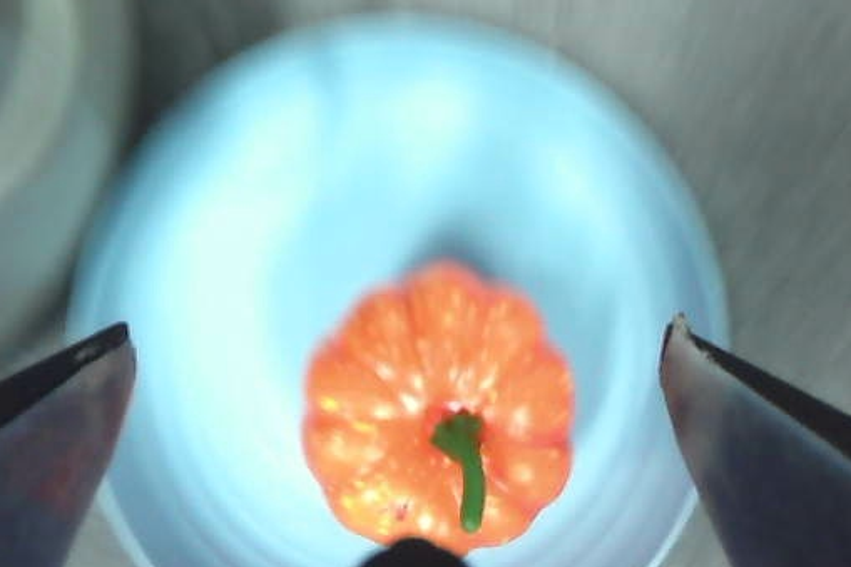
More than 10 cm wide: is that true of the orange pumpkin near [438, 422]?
No

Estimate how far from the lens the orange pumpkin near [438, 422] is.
19.8 cm

